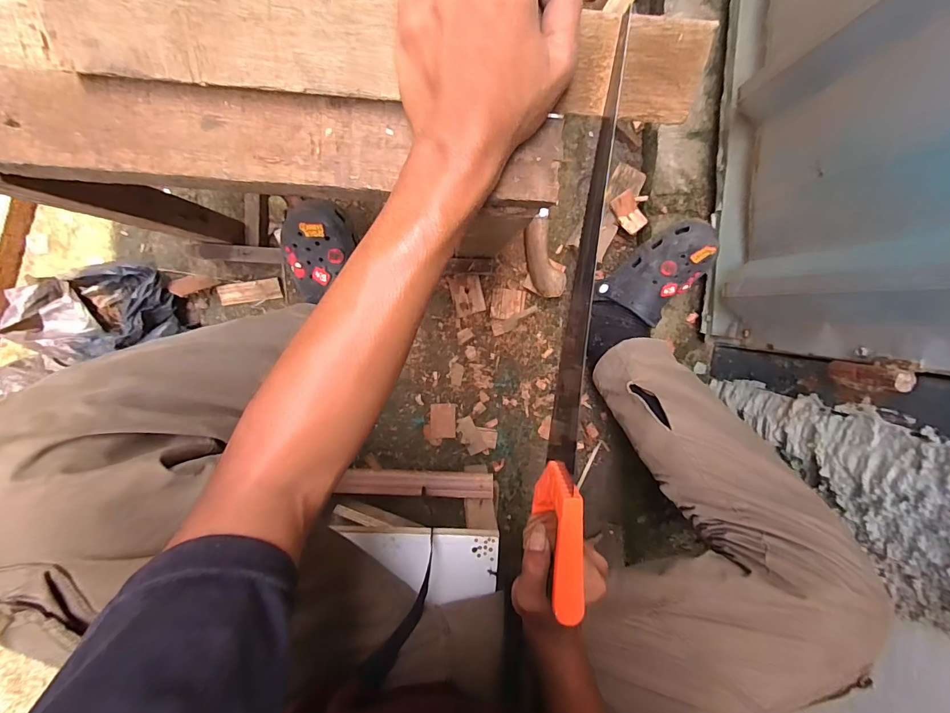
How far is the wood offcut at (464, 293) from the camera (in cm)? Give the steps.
Edge pixels: (461, 273), (471, 315)
Physical size ~ 7.2 cm
Apparent size = sqrt((471 - 461)**2 + (315 - 273)**2) = 43 px
Focal length ~ 420 px
Distance from the camera = focal length * physical size / apparent size = 420 * 7.2 / 43 = 70.3 cm
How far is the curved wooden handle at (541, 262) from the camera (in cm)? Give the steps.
Edge pixels: (534, 216), (558, 297)
Physical size ~ 14.1 cm
Apparent size = sqrt((558 - 534)**2 + (297 - 216)**2) = 84 px
Distance from the camera = focal length * physical size / apparent size = 420 * 14.1 / 84 = 70.5 cm
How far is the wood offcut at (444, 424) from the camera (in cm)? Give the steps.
Edge pixels: (442, 403), (442, 439)
Physical size ~ 6.4 cm
Apparent size = 439 - 403 = 36 px
Distance from the camera = focal length * physical size / apparent size = 420 * 6.4 / 36 = 74.7 cm
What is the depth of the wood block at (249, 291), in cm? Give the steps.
Edge pixels: (217, 296), (281, 288)
Physical size ~ 10.6 cm
Apparent size = sqrt((281 - 217)**2 + (296 - 288)**2) = 64 px
Distance from the camera = focal length * physical size / apparent size = 420 * 10.6 / 64 = 69.6 cm
